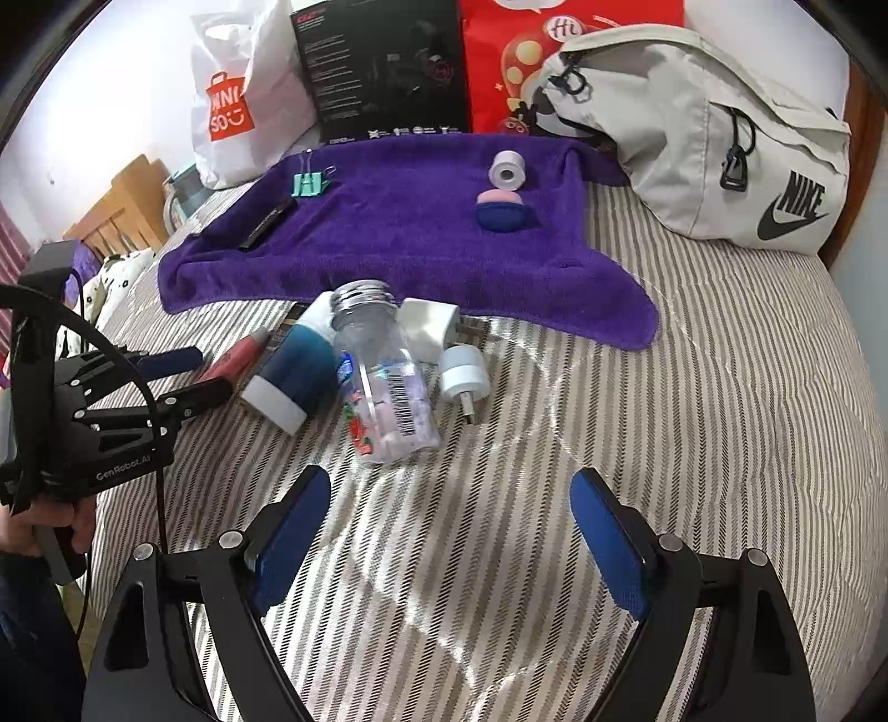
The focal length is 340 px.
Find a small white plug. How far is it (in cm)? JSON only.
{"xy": [463, 375], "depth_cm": 15.5}
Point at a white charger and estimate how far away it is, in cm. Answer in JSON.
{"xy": [427, 328], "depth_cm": 17.1}
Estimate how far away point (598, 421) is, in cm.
15.5
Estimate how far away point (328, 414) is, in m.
0.174
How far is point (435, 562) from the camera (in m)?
0.130
